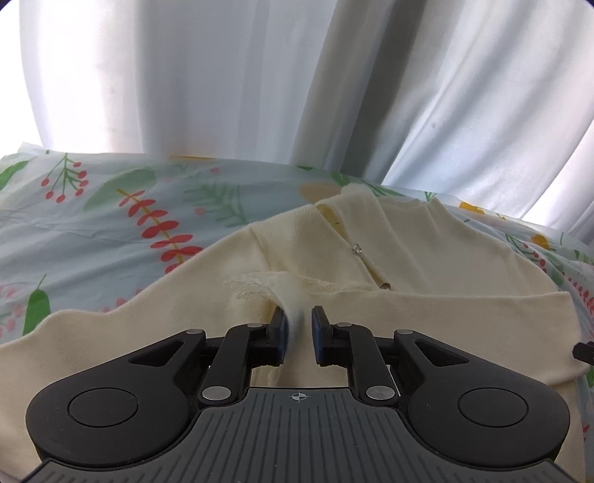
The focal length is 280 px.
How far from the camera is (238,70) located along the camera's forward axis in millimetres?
242

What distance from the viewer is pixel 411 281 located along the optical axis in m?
0.224

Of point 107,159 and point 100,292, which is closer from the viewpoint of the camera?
point 100,292

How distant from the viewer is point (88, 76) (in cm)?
21.1

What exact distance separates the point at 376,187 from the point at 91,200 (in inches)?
12.46

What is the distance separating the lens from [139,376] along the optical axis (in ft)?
0.198

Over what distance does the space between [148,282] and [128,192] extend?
10.6 cm

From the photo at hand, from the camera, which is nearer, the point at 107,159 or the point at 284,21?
the point at 284,21

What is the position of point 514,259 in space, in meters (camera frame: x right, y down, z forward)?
(0.277, 0.017, 0.275)

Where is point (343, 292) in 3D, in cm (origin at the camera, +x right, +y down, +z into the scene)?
(3.1, 3.2, 18.7)

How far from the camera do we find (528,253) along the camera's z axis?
30.2 cm

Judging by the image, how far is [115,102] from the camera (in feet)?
0.803

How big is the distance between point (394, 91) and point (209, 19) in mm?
213

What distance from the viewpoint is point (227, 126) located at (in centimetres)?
29.2

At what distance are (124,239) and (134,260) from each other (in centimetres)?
2.5

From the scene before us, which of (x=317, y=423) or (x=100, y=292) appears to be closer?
(x=317, y=423)

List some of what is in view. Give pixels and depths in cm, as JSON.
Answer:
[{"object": "bed", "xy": [93, 223], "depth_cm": 20.1}, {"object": "cardigan", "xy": [408, 237], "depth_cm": 25.7}]

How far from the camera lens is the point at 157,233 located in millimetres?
212
